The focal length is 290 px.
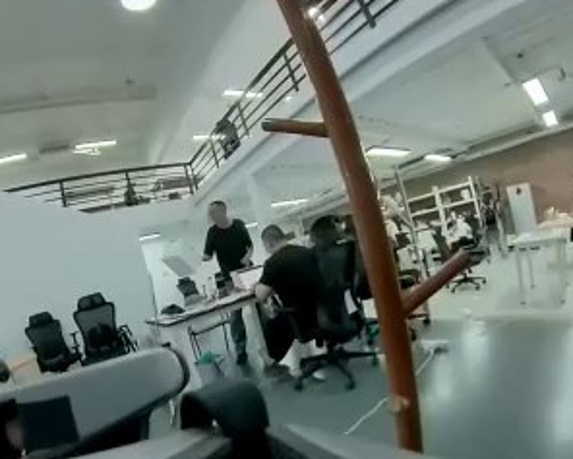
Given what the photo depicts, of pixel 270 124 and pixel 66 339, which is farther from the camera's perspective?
pixel 66 339

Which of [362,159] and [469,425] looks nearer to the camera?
[362,159]

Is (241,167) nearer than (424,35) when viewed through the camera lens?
No

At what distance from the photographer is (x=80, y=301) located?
9.813ft

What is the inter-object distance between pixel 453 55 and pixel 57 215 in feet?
18.908

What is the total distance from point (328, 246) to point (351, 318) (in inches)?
21.12

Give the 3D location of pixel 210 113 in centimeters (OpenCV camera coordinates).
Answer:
(-143.6, -230.8, 553.8)

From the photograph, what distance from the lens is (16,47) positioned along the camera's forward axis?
3300mm

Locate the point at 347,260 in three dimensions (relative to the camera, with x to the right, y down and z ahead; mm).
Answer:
(456, 223, 2172)

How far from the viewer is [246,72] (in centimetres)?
462.9

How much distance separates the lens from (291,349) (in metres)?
2.599

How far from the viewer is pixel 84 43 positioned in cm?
394.0

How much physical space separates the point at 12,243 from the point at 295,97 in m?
4.577

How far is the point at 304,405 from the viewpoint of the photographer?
71.01 inches

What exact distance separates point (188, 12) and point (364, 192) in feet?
17.707

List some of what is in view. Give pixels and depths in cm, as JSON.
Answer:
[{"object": "rack pole", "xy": [355, 175], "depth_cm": 33.3}]

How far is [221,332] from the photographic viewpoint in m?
3.438

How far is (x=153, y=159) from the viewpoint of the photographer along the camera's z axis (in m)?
6.386
